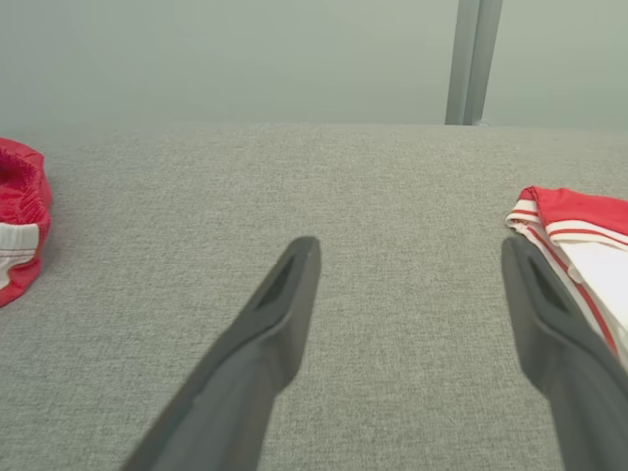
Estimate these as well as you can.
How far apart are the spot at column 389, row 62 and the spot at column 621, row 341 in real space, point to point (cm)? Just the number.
59.6
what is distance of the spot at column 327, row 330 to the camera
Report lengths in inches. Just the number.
9.1
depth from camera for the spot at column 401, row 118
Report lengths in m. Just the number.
0.751
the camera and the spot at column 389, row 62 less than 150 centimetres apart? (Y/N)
Y
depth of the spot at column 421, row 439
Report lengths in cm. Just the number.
18.4
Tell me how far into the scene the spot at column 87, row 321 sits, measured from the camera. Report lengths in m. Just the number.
0.247
